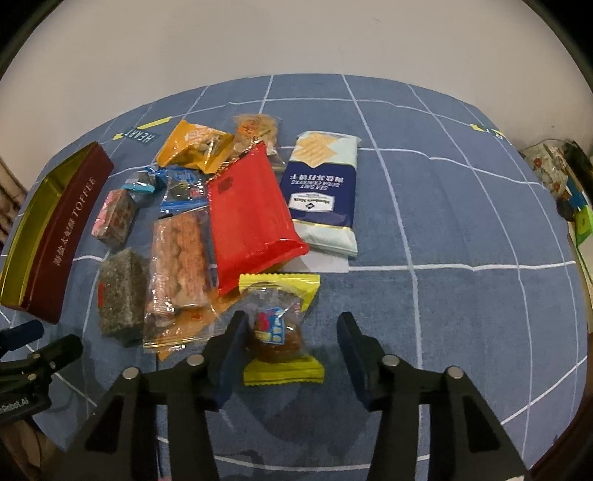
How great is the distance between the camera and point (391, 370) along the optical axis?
0.065 metres

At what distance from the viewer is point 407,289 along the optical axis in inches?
5.13

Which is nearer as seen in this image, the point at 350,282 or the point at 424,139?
the point at 350,282

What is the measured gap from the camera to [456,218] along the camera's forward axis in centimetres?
15.3

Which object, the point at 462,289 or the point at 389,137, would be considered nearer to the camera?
the point at 462,289

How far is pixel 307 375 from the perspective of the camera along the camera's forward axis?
0.110 metres

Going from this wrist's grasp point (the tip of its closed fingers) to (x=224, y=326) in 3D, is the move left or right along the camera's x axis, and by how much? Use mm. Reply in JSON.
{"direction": "left", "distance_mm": 42}

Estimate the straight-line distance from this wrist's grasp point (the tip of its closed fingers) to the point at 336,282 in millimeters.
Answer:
34

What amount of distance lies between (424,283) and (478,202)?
12.0 cm

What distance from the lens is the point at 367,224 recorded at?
0.506 feet

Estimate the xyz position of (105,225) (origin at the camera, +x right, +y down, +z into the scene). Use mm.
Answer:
(-154, -25, 139)

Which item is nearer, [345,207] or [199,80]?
[345,207]

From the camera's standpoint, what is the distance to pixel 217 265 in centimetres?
13.5

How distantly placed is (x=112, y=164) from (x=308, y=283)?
31.8 centimetres

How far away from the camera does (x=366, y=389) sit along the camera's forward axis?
62 mm

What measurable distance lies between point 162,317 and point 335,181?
0.479ft

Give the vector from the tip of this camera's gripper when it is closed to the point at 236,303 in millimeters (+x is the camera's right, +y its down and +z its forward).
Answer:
(-35, -8, 4)

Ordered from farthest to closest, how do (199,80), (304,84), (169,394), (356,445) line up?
(199,80)
(304,84)
(356,445)
(169,394)

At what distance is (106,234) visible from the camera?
0.139 metres

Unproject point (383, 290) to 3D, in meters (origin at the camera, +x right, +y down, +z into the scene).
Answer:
(0.056, 0.021, 0.132)

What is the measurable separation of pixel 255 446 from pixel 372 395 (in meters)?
0.085

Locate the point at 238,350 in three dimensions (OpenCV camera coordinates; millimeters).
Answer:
(-22, 38, 85)

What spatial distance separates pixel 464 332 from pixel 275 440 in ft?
0.443

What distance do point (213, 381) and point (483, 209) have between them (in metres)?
0.244

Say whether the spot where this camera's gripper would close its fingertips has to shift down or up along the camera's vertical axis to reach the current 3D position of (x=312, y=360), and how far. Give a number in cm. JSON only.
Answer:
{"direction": "down", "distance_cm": 1.9}

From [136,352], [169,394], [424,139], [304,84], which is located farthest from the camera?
[304,84]

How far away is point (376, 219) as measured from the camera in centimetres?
15.6
